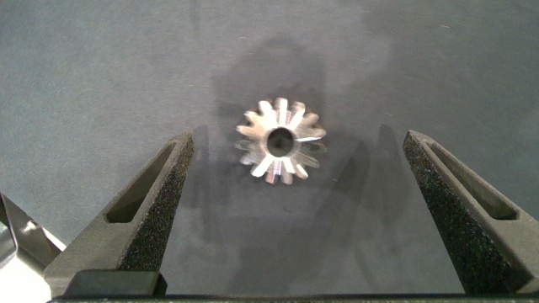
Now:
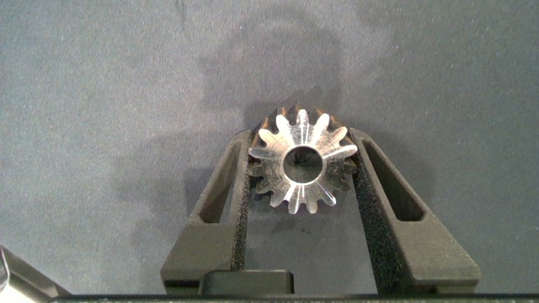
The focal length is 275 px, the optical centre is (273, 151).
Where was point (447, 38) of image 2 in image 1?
[404, 56]
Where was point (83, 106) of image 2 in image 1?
[108, 93]
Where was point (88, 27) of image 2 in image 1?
[119, 29]
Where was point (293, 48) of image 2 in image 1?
[283, 56]
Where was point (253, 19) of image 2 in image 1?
[253, 32]
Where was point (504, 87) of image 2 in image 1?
[449, 97]
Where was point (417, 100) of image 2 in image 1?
[381, 103]
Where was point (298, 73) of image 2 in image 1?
[287, 76]
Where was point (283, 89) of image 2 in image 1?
[274, 89]
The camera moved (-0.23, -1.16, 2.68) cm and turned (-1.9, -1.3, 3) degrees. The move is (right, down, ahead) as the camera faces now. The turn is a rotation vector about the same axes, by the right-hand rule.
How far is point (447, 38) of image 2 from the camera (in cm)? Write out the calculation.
In image 1: (404, 56)
Lens distortion: small
Without the rotation = (404, 56) rotated by (1.9, 1.3, -3) degrees = (408, 37)
Parallax in x = 408 − 447 = -39 px
Pixels from centre = 408 − 273 = 135 px
Depth = (focal length × move right − pixels from centre × move ahead) ÷ parallax = (275 × (-0.23) − 135 × 2.68) ÷ (-39) = (-63.25 − 361.8) ÷ (-39) = -425.05 ÷ (-39) = 10.9 cm
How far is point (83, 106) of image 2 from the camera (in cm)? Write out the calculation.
In image 1: (108, 93)
Lens distortion: small
Without the rotation = (108, 93) rotated by (1.9, 1.3, -3) degrees = (112, 93)
Parallax in x = 112 − 83 = 29 px
Pixels from centre = 112 − 273 = -161 px
Depth = (focal length × move right − pixels from centre × move ahead) ÷ parallax = (275 × (-0.23) − (-161) × 2.68) ÷ 29 = (-63.25 − (-431.48)) ÷ 29 = 368.23 ÷ 29 = 12.7 cm
